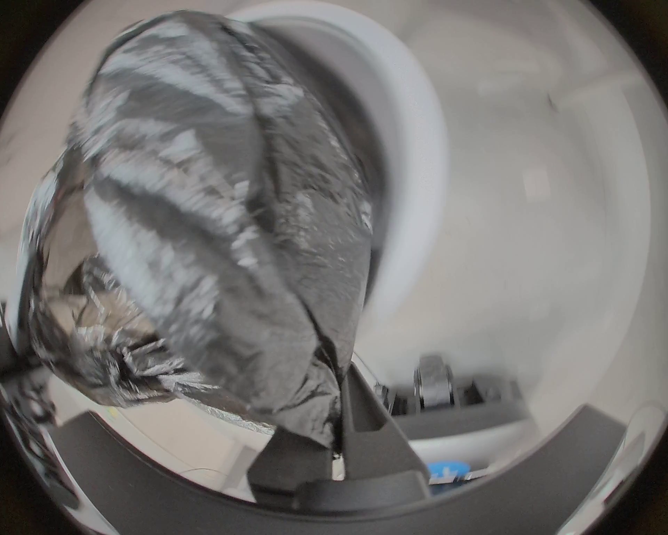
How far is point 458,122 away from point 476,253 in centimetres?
23.6

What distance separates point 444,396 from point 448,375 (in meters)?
0.043

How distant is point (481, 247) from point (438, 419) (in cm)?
31.4

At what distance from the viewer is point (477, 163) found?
0.227 metres

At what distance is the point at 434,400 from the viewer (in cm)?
26.1

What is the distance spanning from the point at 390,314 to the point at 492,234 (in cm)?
26.7

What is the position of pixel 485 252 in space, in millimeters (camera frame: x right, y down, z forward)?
(290, -29, 283)

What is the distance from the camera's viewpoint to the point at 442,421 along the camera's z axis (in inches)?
8.22

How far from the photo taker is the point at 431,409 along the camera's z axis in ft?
0.837

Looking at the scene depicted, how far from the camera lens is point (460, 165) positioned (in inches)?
9.36

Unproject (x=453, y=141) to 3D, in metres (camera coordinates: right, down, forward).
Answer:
(0.197, -0.208, 0.224)

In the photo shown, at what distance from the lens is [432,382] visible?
0.288 meters

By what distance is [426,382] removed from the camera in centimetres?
29.4

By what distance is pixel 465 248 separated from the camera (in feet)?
0.958

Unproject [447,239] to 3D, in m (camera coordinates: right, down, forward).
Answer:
(0.208, -0.053, 0.295)

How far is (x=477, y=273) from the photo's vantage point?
303mm
